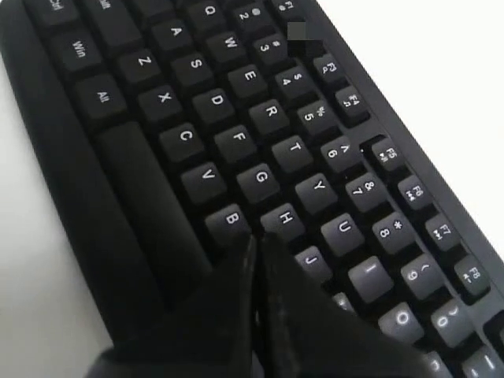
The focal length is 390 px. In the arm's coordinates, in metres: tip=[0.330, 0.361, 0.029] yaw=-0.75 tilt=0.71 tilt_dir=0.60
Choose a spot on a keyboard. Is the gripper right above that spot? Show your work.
Keyboard: at (193, 124)
Where the gripper would land: (244, 285)
Gap right in the picture: about -0.021 m
Gap up in the picture: about 0.062 m
Picture right, in the arm's axes = (cos(yaw), sin(yaw)) = (cos(-0.75), sin(-0.75)) = (0.732, -0.682)
Picture up, in the arm's axes = (-sin(yaw), cos(yaw)) = (0.682, 0.732)
Move = gap right * picture right + gap up * picture up = -0.021 * (0.732, -0.682) + 0.062 * (0.682, 0.732) = (0.027, 0.060) m
New position = tip + move = (0.330, 0.361) + (0.027, 0.060) = (0.357, 0.421) m
Distance to move = sqrt(0.027^2 + 0.060^2) = 0.066 m
Lined up (within 0.02 m)? 0.066 >= 0.02, so no
